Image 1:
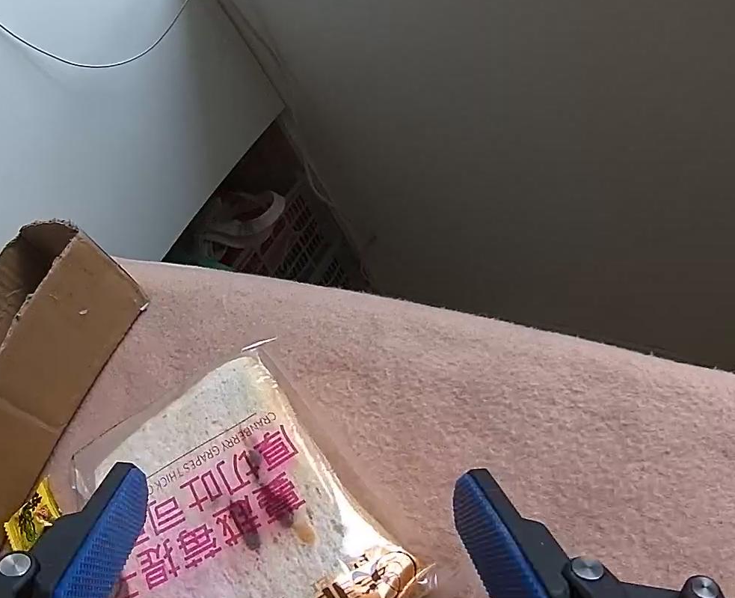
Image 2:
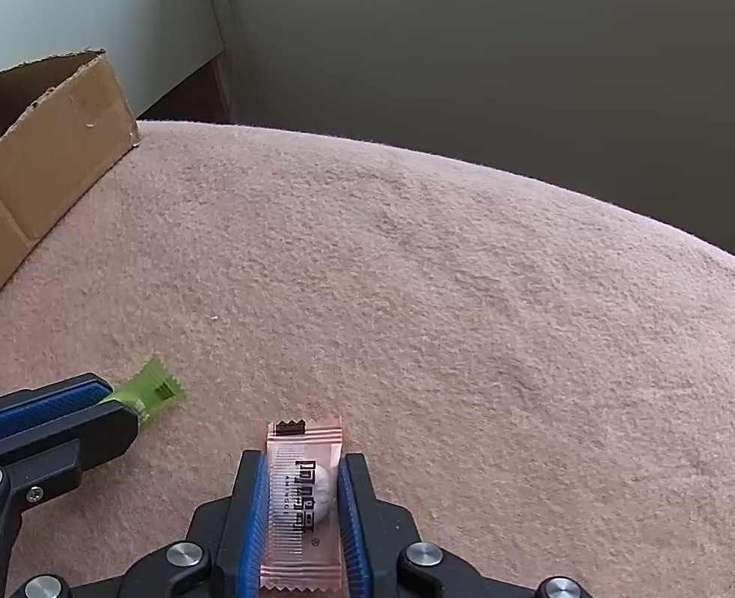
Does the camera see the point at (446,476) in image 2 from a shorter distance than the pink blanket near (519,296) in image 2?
yep
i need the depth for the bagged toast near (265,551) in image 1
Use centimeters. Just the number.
10.3
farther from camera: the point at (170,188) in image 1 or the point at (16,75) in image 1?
point at (170,188) in image 1
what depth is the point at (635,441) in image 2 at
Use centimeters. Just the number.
12.9
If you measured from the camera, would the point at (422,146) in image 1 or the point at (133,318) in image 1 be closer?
point at (133,318) in image 1
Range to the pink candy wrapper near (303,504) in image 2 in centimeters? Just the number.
11.7
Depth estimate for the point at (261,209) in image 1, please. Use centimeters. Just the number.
74.7
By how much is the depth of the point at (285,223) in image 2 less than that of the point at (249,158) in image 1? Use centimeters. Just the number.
58.1
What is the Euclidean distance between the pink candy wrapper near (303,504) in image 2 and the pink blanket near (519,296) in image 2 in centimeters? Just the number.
10.5
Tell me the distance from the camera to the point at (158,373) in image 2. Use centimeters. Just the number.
13.4
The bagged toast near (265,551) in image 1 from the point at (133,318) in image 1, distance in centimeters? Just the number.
19.3
